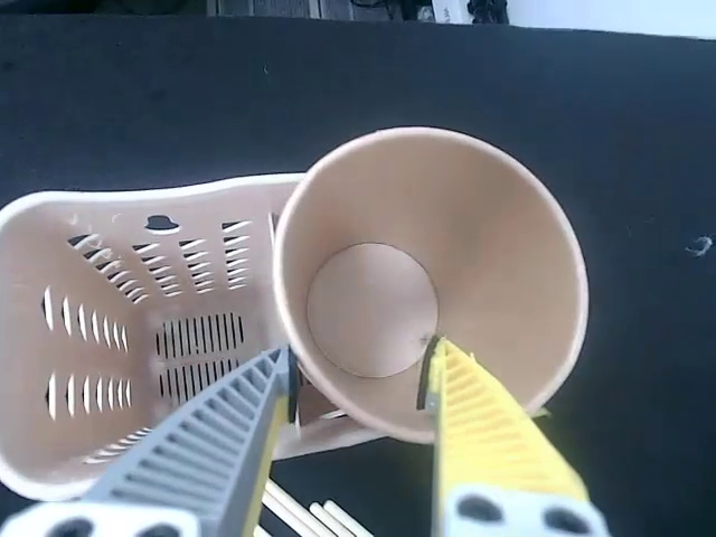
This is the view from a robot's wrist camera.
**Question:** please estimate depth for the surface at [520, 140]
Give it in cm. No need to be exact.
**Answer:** 35 centimeters

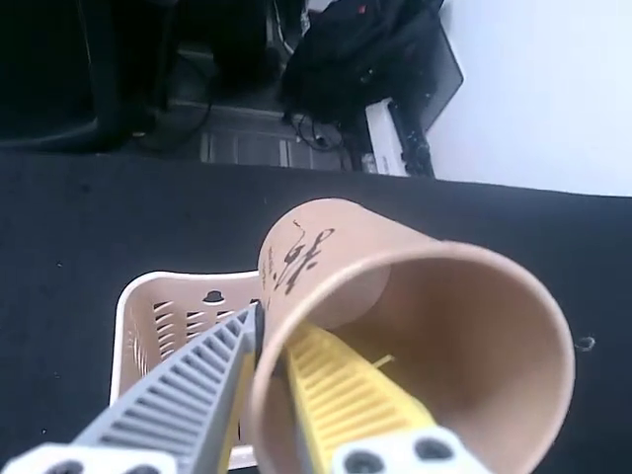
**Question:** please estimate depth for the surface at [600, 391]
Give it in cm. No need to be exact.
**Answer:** 40 centimeters

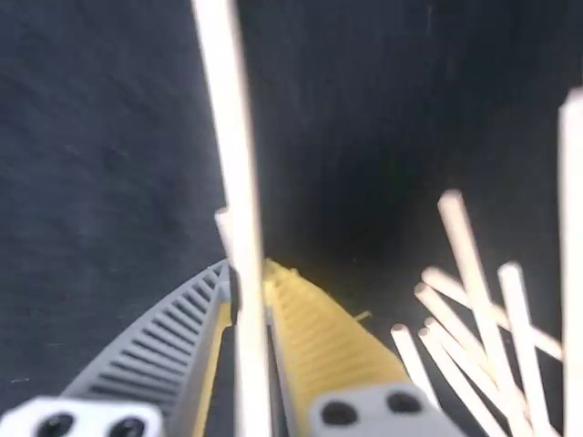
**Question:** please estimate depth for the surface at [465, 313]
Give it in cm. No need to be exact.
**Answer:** 14 centimeters

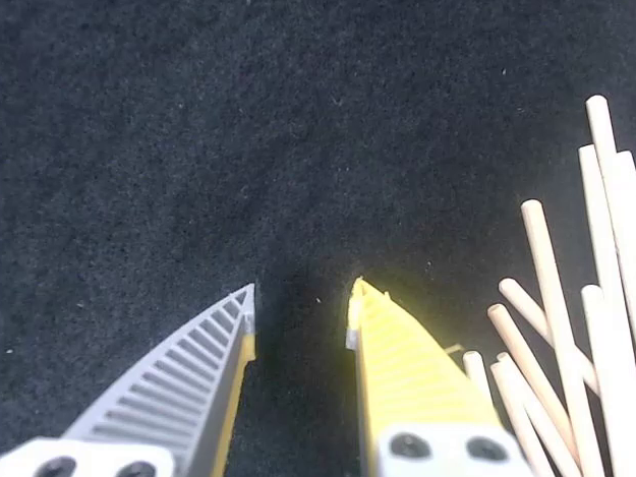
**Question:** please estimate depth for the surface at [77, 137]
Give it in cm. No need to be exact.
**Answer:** 13 centimeters

